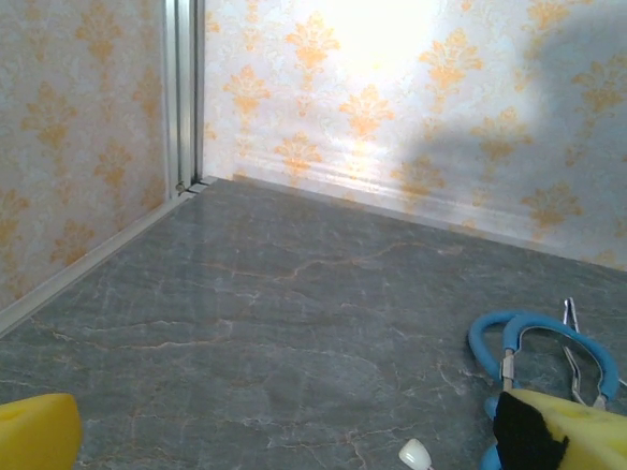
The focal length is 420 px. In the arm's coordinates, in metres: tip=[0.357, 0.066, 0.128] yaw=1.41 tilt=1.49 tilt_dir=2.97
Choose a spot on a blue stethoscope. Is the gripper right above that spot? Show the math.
Blue stethoscope: pixel (515, 322)
Going straight down, the gripper lands: below the picture
Error right in the picture ~ 0.167 m
Error up in the picture ~ 0.161 m
Picture right, in the arm's axes = (cos(yaw), sin(yaw)) = (cos(1.41), sin(1.41)) = (0.160, 0.987)
Picture up, in the arm's axes = (-sin(yaw), cos(yaw)) = (-0.987, 0.160)
Move = error right * picture right + error up * picture up = 0.167 * (0.160, 0.987) + 0.161 * (-0.987, 0.160) = (-0.132, 0.191) m
Goal = tip + move = (0.357, 0.066) + (-0.132, 0.191) = (0.225, 0.257) m
Length of the move = sqrt((-0.132)**2 + 0.191**2) = 0.232 m
Lined up (within 0.02 m)? 0.232 >= 0.02, so no
